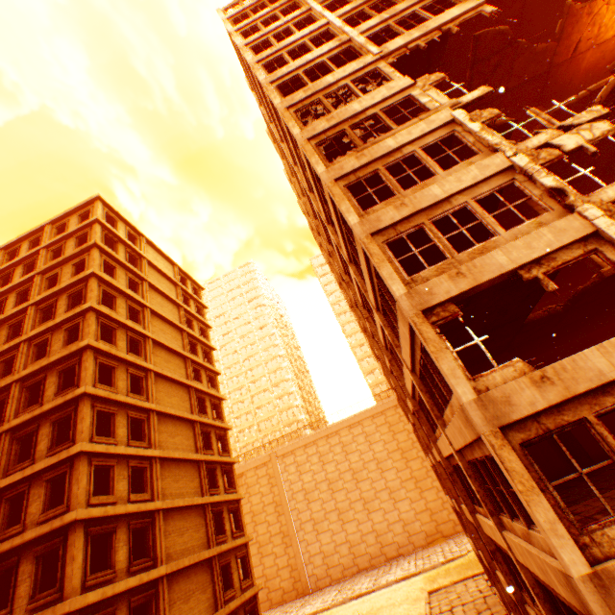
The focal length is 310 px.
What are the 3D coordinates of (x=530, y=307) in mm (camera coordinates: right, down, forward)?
(8316, -18, 11445)

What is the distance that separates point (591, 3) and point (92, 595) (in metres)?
35.5

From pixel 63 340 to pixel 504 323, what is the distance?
24334 millimetres

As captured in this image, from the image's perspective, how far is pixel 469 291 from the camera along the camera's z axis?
7867mm

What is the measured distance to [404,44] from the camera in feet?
45.3

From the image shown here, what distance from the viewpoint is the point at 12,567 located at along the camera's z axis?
13.6m

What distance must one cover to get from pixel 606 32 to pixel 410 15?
1143 centimetres

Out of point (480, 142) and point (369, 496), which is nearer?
point (480, 142)

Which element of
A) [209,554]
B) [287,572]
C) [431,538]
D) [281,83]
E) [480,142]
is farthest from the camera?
[287,572]

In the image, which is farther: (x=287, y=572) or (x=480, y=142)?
(x=287, y=572)

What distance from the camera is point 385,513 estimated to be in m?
42.9

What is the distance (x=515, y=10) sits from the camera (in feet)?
56.6

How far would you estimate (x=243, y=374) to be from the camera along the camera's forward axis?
6994 centimetres

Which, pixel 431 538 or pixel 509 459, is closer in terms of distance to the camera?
pixel 509 459

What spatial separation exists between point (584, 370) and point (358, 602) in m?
37.2

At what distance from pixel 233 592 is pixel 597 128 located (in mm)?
30058

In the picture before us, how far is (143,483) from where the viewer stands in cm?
1816

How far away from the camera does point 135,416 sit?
19.4 m

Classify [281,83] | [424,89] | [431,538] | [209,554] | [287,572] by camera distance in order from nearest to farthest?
[424,89] < [281,83] < [209,554] < [431,538] < [287,572]

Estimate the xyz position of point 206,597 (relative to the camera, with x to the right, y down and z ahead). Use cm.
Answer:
(-607, 1736, 1842)

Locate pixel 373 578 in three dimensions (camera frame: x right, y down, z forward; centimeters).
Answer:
(765, 3156, 3575)

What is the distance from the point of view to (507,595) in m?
15.4

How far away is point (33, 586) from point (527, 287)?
73.3ft
